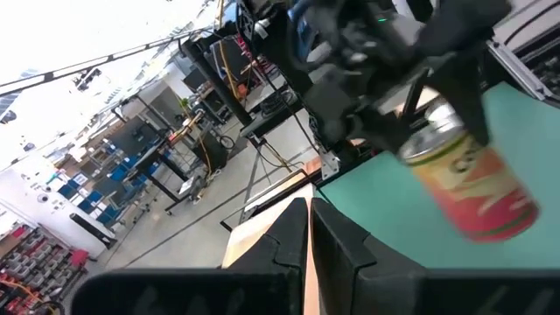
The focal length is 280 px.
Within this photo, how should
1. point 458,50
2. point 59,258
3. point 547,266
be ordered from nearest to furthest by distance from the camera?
point 458,50, point 547,266, point 59,258

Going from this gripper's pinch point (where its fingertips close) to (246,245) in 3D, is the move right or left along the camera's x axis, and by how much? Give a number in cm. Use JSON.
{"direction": "left", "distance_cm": 7.4}

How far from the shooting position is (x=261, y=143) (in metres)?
1.31

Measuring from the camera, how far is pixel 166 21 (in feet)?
14.56

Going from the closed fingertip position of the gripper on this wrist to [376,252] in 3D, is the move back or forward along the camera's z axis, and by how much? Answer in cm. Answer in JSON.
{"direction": "back", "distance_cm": 4.5}

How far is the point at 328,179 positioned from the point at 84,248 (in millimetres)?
6085

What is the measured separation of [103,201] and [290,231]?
627.9 centimetres

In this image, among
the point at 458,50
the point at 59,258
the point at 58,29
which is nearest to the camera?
the point at 458,50

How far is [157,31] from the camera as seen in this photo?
4.40 m

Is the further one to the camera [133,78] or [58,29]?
[133,78]

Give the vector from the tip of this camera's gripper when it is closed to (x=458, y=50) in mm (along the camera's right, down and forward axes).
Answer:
(115, -97, 91)

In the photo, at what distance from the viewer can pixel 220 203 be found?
3.56 m

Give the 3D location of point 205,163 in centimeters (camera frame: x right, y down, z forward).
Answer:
(-128.6, 5.1, 471.3)

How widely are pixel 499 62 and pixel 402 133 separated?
0.44 m

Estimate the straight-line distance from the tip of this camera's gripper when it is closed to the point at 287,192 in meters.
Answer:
0.73

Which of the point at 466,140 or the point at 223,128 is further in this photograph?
the point at 223,128

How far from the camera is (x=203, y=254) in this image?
283.5 centimetres

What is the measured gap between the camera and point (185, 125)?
4.94 m

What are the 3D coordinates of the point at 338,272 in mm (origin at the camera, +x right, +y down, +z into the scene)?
(14, 27, 69)

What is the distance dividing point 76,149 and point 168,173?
5.552ft

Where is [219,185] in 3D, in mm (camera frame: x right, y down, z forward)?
(-930, 366, 4166)

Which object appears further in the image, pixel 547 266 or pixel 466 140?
pixel 547 266

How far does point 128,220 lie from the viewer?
215.54 inches

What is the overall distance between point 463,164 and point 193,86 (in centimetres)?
527.3

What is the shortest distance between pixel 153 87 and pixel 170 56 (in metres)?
0.62

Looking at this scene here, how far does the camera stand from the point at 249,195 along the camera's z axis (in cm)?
318.9

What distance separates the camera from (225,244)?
269.2cm
